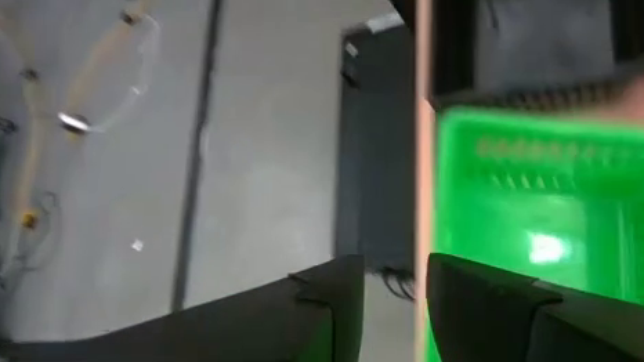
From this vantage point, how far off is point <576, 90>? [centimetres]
24
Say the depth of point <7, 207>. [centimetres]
239
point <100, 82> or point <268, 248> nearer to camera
point <268, 248>
